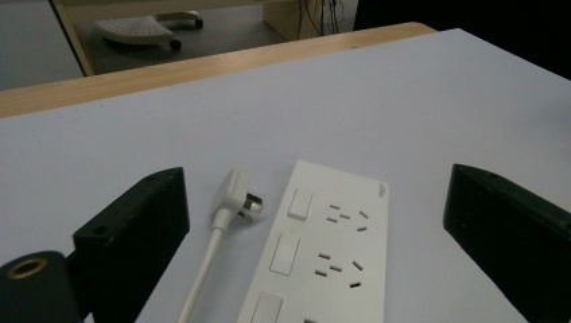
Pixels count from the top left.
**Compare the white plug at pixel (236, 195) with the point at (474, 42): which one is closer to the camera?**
The white plug at pixel (236, 195)

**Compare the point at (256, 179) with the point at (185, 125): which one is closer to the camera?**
The point at (256, 179)

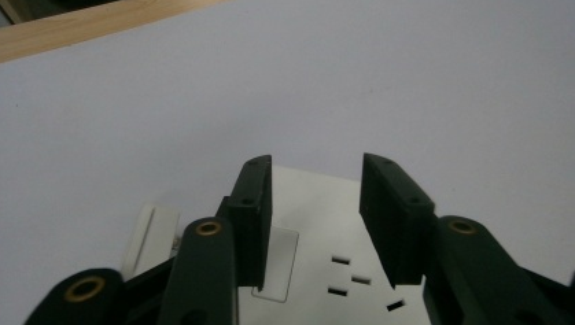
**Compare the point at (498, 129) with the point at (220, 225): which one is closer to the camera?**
The point at (220, 225)

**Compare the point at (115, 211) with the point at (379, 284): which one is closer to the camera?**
The point at (379, 284)

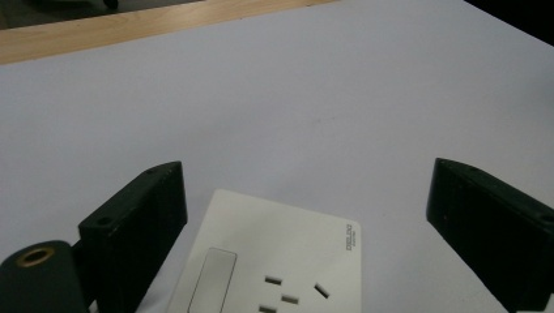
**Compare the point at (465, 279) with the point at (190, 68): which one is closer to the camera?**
The point at (465, 279)

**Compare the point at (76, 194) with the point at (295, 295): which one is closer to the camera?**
The point at (295, 295)

